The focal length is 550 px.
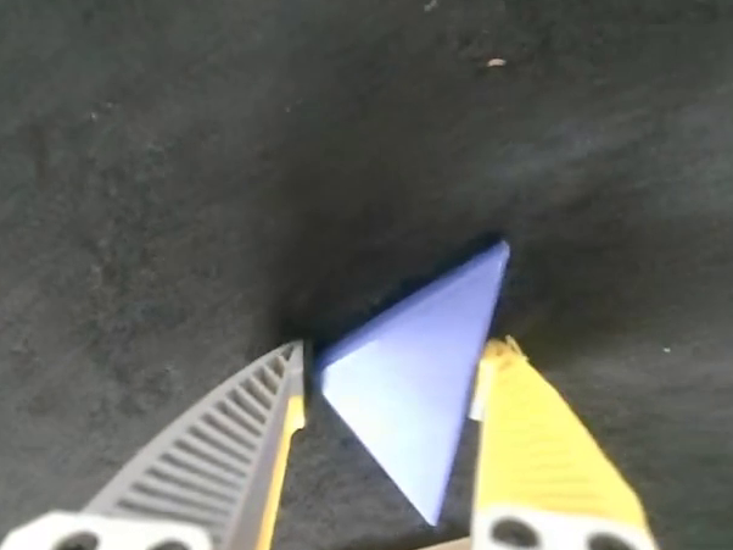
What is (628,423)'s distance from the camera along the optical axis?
133mm

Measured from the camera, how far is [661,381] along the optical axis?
12.7 cm

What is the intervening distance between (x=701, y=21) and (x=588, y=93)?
0.021m

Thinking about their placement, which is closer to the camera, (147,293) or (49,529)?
(49,529)

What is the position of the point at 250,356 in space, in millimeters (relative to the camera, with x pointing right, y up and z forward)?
(-28, -19, 130)

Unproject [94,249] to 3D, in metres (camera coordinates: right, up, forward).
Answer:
(-0.060, 0.006, 0.121)

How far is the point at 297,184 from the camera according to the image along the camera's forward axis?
0.366ft

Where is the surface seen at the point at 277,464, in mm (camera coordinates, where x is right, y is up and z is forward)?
(-16, -34, 99)

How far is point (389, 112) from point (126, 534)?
81mm

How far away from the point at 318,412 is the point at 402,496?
3.4 centimetres

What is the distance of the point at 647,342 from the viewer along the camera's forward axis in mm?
123

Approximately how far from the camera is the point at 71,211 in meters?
0.117

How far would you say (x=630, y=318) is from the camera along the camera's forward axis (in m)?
0.121

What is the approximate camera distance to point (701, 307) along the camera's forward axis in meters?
0.118

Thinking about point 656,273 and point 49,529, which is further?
point 656,273

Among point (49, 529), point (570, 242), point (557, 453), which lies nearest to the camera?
point (49, 529)

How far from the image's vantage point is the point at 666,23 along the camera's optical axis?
3.76 inches

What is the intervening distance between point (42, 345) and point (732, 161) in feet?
0.503

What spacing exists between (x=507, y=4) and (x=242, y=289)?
0.251 feet

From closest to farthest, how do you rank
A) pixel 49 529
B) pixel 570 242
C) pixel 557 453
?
pixel 49 529 < pixel 557 453 < pixel 570 242

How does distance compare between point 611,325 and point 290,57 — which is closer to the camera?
point 290,57

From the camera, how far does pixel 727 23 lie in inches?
3.74

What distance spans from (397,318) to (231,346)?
40 mm
